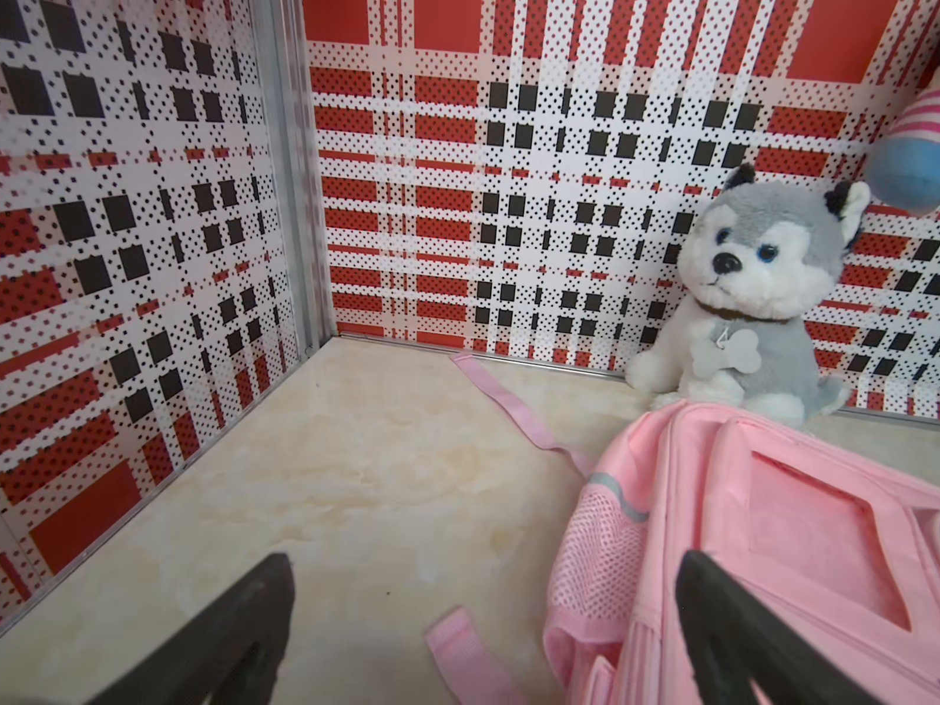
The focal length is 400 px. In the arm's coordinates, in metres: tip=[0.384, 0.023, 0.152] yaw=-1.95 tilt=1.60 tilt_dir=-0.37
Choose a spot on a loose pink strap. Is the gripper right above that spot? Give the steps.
Loose pink strap: pixel (497, 397)
Spot straight below the gripper: below the image
Offset right in the image ≈ 0.030 m
Offset up in the image ≈ 0.305 m
Image right, in the arm's axes = (cos(yaw), sin(yaw)) = (cos(-1.95), sin(-1.95)) = (-0.370, -0.929)
Image up, in the arm's axes = (-sin(yaw), cos(yaw)) = (0.929, -0.370)
Move = offset right * image right + offset up * image up = 0.030 * (-0.370, -0.929) + 0.305 * (0.929, -0.370) = (0.272, -0.141) m
Target = tip + move = (0.384, 0.023) + (0.272, -0.141) = (0.656, -0.118) m
Distance to move = sqrt(0.272^2 + (-0.141)^2) = 0.306 m
Lined up (within 0.02 m)? 0.306 >= 0.02, so no
